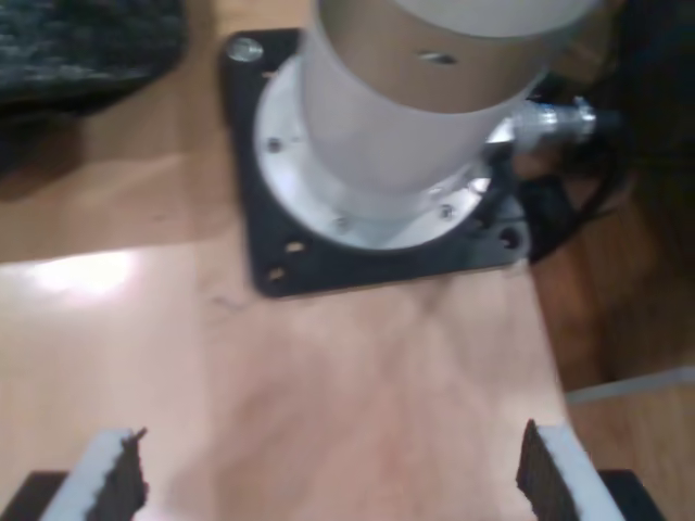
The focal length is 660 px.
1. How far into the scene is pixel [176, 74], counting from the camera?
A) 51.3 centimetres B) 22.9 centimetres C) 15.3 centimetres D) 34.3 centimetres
D
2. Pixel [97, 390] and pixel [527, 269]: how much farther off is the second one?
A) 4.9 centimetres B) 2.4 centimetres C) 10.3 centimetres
A
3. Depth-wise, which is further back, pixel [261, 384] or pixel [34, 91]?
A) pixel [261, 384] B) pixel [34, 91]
A
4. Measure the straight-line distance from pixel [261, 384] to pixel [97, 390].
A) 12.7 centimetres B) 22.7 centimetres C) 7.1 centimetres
C
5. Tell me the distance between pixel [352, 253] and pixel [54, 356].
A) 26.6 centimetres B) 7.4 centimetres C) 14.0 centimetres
C
